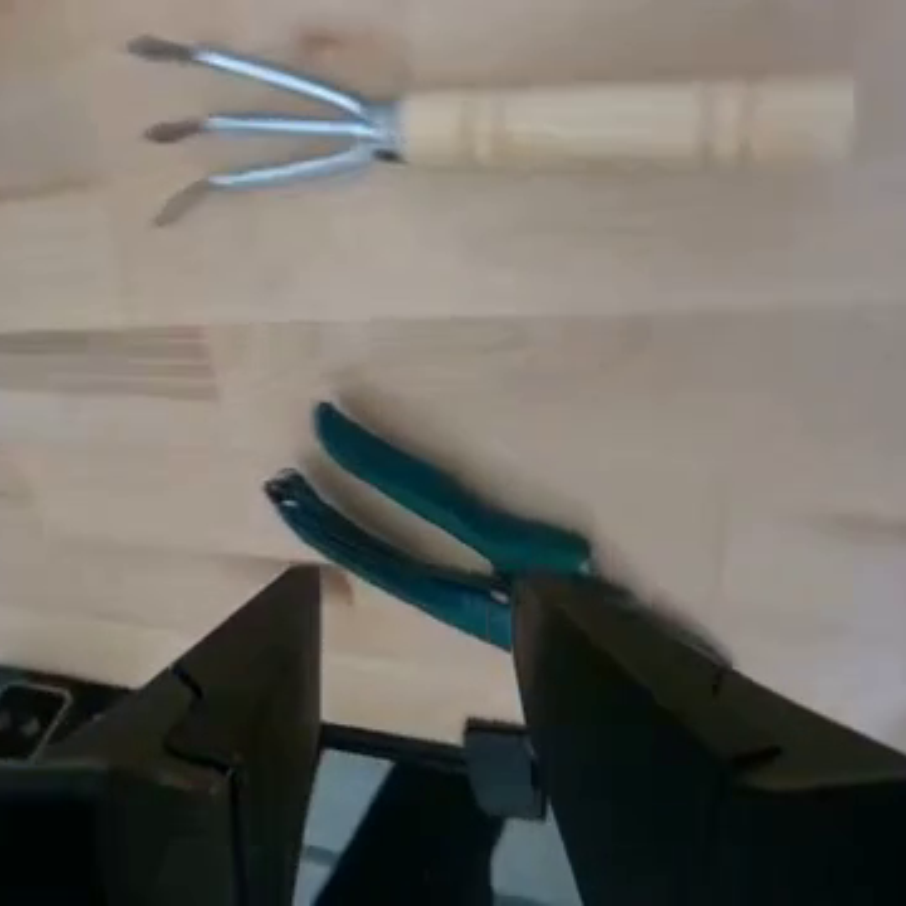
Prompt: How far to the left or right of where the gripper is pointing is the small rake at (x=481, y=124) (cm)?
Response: 2 centimetres to the right

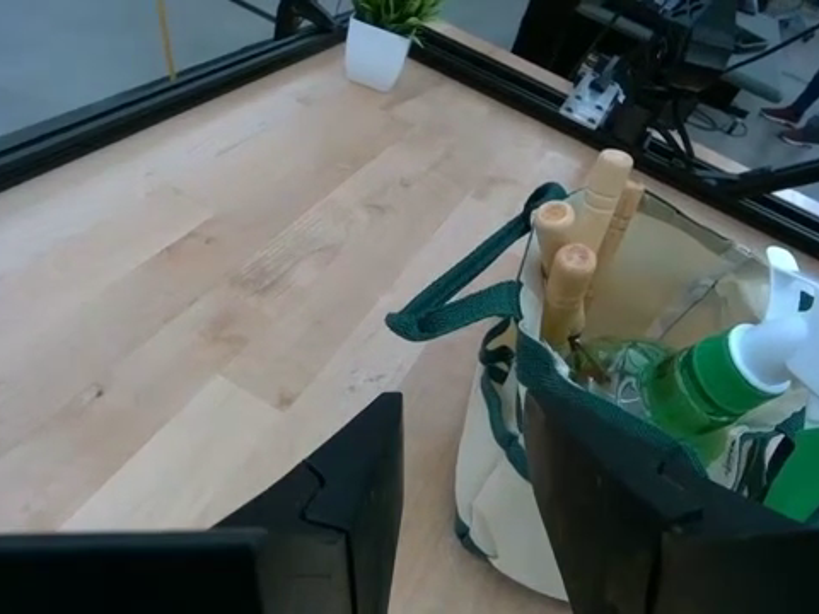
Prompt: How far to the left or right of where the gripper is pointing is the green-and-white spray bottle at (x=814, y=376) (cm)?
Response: 12 centimetres to the right

